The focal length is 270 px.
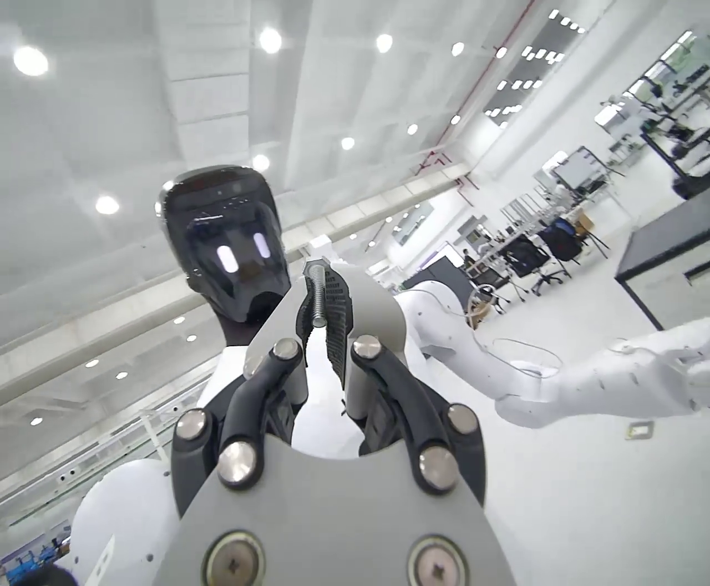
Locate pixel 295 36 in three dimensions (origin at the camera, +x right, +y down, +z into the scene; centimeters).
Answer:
(-56.6, -296.5, 308.3)

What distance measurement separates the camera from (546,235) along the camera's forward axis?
2.777m

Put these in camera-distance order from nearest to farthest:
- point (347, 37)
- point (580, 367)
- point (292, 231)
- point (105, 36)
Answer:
point (580, 367) < point (105, 36) < point (347, 37) < point (292, 231)

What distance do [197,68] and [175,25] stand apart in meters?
0.430

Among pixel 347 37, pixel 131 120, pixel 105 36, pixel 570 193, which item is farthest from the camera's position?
pixel 570 193

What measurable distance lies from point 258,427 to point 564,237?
3518 mm

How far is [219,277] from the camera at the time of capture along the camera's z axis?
0.358 meters

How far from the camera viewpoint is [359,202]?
650.3 cm

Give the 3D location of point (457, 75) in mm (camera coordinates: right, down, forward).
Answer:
(2272, -4077, 5004)

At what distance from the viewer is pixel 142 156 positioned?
318.6 centimetres

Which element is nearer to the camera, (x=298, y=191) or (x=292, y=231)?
(x=298, y=191)

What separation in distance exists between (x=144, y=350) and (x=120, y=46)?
183.23 inches

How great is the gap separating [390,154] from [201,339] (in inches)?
227.57

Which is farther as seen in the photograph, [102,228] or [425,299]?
[102,228]

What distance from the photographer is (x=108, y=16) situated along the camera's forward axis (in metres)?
2.083

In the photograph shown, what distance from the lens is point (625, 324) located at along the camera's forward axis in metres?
1.649

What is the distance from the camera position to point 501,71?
5277 millimetres

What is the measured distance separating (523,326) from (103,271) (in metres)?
5.732

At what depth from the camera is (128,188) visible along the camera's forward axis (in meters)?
3.364

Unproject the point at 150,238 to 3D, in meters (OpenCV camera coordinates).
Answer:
(-2.963, -0.671, 4.071)

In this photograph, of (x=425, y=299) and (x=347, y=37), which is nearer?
(x=425, y=299)

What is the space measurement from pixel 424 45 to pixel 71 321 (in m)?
7.086

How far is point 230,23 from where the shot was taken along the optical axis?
2.650m
